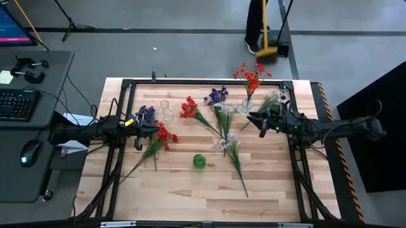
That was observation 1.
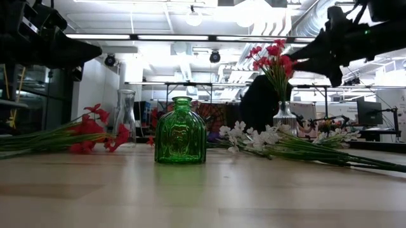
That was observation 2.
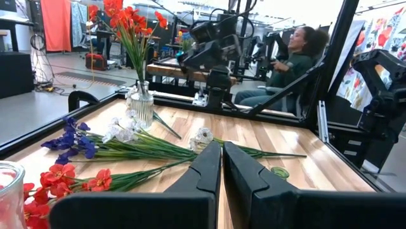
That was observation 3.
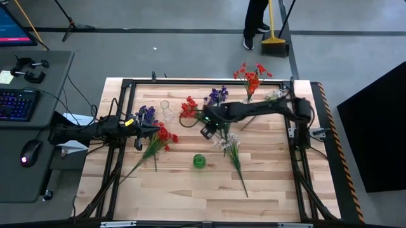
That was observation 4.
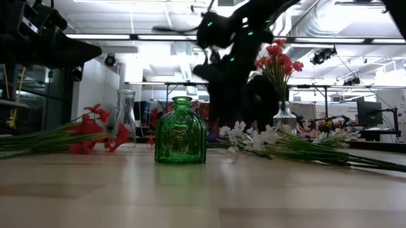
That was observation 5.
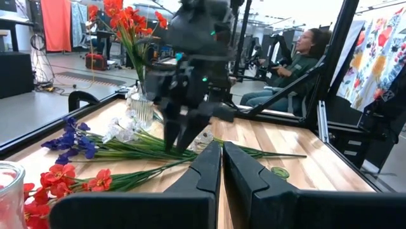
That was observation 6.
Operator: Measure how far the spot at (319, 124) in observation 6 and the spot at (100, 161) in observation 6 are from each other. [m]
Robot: Roughly 0.670 meters.
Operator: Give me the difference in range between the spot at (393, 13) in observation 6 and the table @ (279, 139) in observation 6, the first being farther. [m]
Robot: by 1.747 meters
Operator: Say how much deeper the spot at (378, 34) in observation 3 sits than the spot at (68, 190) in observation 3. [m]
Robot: The spot at (378, 34) in observation 3 sits 2.283 meters further back.
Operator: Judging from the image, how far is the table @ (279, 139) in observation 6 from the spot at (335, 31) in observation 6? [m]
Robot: Close to 0.421 meters.
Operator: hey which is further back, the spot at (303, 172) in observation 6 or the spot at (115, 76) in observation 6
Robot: It would be the spot at (115, 76) in observation 6.
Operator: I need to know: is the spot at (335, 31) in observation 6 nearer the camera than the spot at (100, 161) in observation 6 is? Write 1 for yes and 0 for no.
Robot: 0
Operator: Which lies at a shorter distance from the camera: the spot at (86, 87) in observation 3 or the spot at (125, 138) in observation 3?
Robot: The spot at (125, 138) in observation 3, I think.
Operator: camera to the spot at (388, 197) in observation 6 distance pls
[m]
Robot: Approximately 0.037 meters.
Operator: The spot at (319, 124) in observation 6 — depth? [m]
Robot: Depth: 0.698 meters.
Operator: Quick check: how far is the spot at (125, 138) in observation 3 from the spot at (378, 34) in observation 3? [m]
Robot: It's about 3.346 meters.
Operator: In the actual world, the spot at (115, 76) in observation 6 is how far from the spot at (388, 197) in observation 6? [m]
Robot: That's roughly 5.063 meters.
